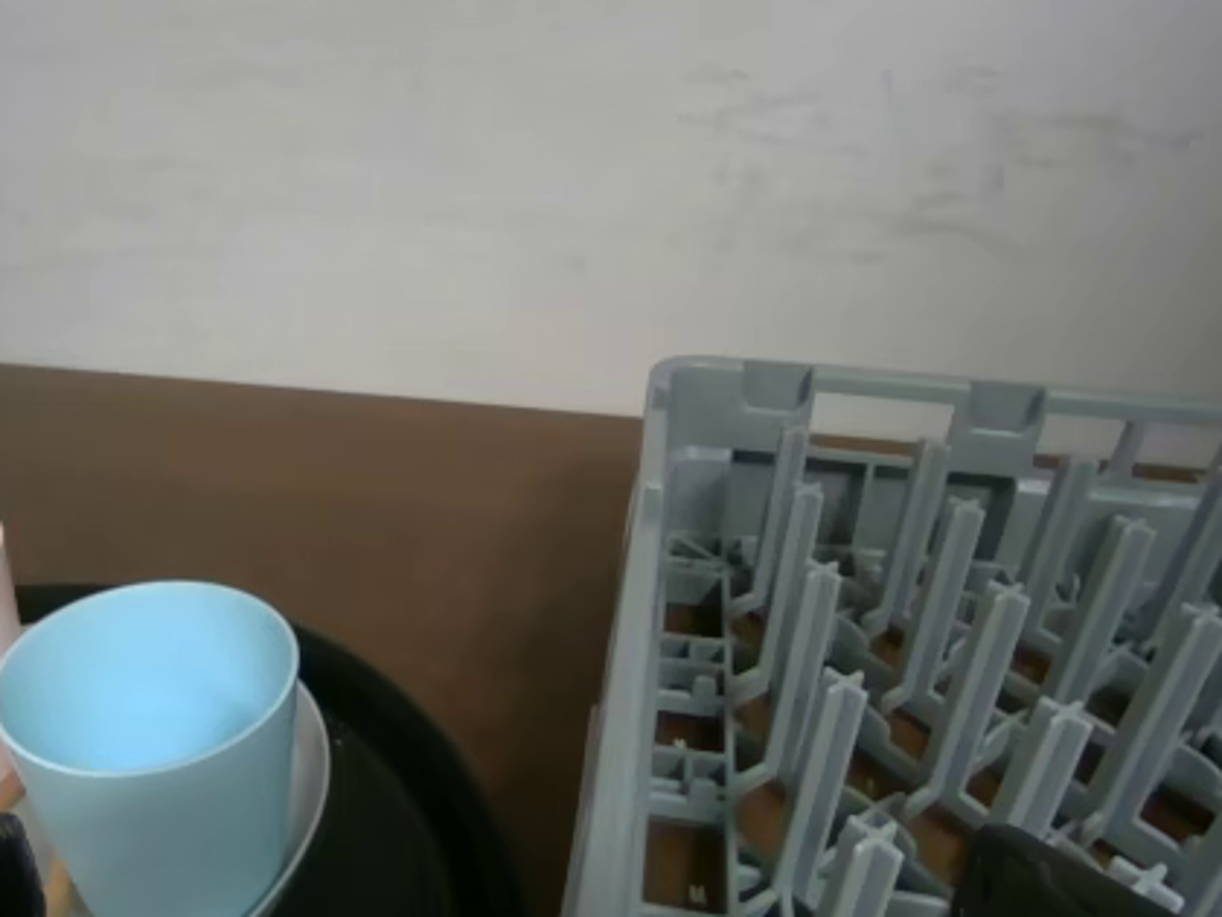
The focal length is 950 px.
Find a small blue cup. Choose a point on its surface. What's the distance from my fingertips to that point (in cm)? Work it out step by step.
Where the fingertips would meet: pixel (481, 868), depth ≈ 9.5 cm
Small blue cup: pixel (146, 685), depth ≈ 27.8 cm
Ahead = object depth − fingertip depth = 27.8 − 9.5 = 18.3 cm
Right of the fingertips ≈ -9.9 cm
Down from the fingertips ≈ 1.3 cm
Distance = √(ahead² + right² + down²) = √(18.3² + (-9.9)² + 1.3²) = 20.8 cm
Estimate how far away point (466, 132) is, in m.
0.560
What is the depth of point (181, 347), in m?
0.663
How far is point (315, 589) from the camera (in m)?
0.445
